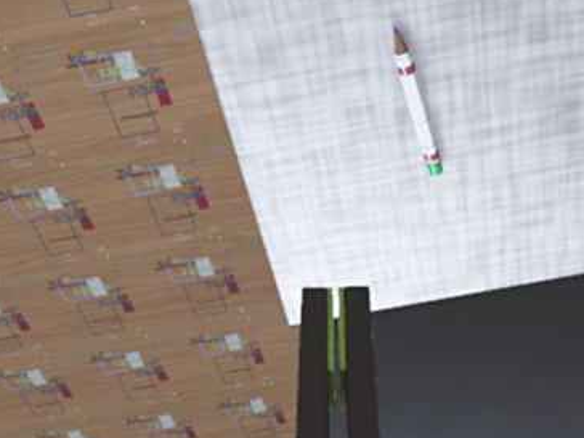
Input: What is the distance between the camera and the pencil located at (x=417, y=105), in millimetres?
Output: I'd say 431 millimetres.
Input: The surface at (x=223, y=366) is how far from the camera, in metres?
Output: Its depth is about 1.627 metres.
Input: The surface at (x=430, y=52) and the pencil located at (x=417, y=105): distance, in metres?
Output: Approximately 0.033 metres.
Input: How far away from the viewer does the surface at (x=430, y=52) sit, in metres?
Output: 0.420 metres.
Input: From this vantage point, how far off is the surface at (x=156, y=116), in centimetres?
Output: 123.9 centimetres or so.
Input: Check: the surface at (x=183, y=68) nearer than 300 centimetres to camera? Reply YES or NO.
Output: YES.
